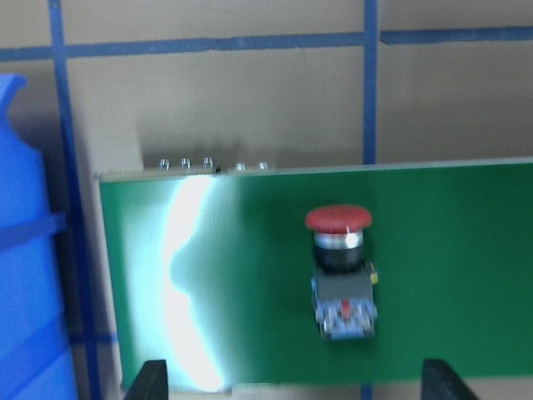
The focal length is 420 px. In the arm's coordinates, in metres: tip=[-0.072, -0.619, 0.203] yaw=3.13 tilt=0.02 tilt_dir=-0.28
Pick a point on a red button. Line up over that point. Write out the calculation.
Red button: at (342, 218)
Where the gripper would land: (289, 283)
Offset right in the image: about 0.033 m
Offset up in the image: about 0.045 m
Image right, in the arm's axes = (cos(yaw), sin(yaw)) = (cos(3.13), sin(3.13)) = (-1.000, 0.012)
Image up, in the arm's axes = (-sin(yaw), cos(yaw)) = (-0.012, -1.000)
Move = offset right * image right + offset up * image up = 0.033 * (-1.000, 0.012) + 0.045 * (-0.012, -1.000) = (-0.034, -0.045) m
Target = tip + move = (-0.072, -0.619) + (-0.034, -0.045) = (-0.106, -0.664) m
Distance to move = sqrt((-0.034)^2 + (-0.045)^2) = 0.056 m
Lined up already (within 0.02 m)? 0.056 >= 0.02, so no
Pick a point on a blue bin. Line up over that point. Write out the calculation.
Blue bin: at (24, 369)
Where the gripper would land: (289, 283)
Offset right in the image: about -0.186 m
Offset up in the image: about -0.058 m
Image right, in the arm's axes = (cos(yaw), sin(yaw)) = (cos(3.13), sin(3.13)) = (-1.000, 0.012)
Image up, in the arm's axes = (-sin(yaw), cos(yaw)) = (-0.012, -1.000)
Move = offset right * image right + offset up * image up = -0.186 * (-1.000, 0.012) + (-0.058) * (-0.012, -1.000) = (0.187, 0.056) m
Target = tip + move = (-0.072, -0.619) + (0.187, 0.056) = (0.115, -0.563) m
Distance to move = sqrt(0.187^2 + 0.056^2) = 0.195 m
Lined up already (within 0.02 m)? 0.195 >= 0.02, so no
